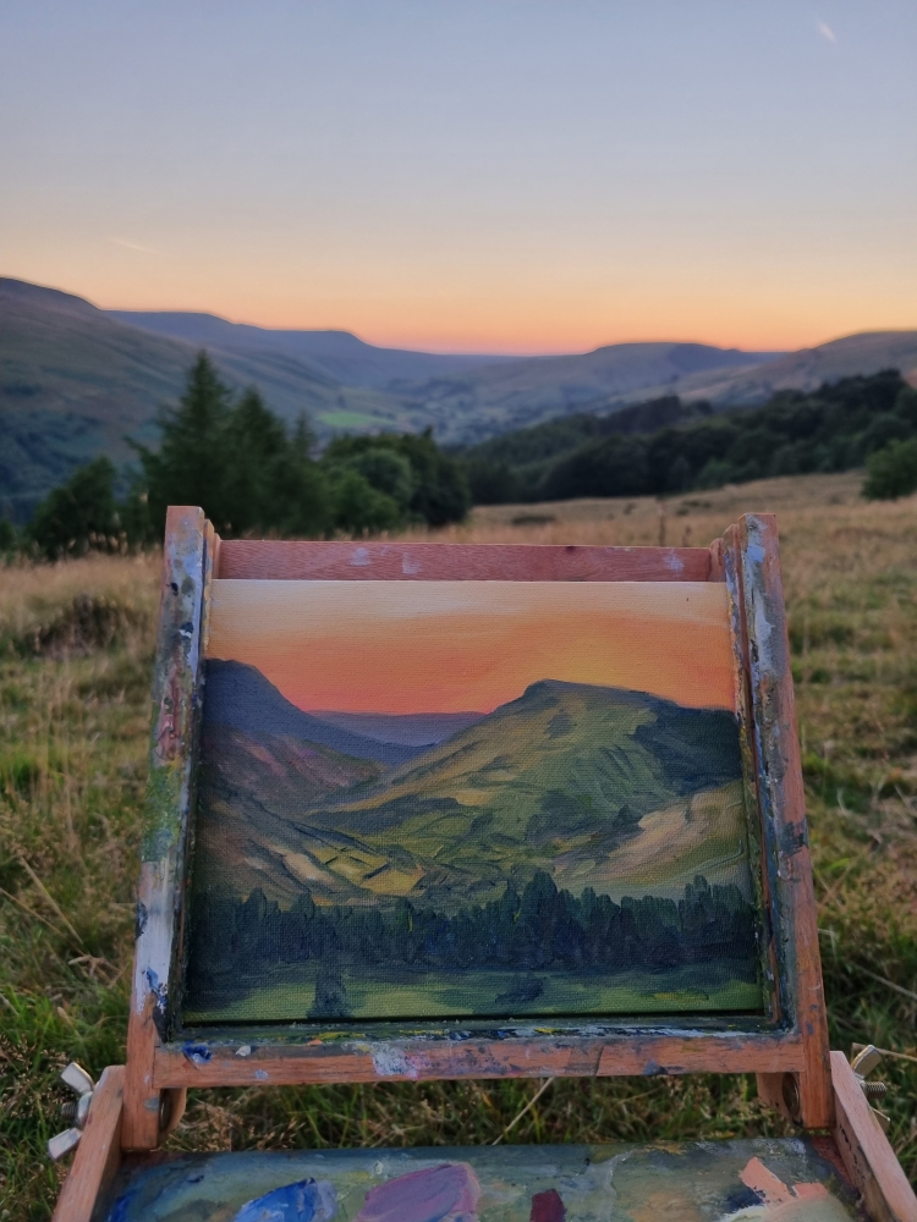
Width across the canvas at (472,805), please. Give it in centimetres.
It's about 27.5 cm across.

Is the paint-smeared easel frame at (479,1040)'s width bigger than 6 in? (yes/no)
Yes.

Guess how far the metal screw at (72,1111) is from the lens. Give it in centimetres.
Depth: 47.9 cm.

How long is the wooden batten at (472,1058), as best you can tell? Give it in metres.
I make the wooden batten at (472,1058) about 0.294 m.

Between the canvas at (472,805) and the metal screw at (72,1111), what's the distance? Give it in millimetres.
Around 234 mm.

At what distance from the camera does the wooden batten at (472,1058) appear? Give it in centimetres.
About 46.8 cm.

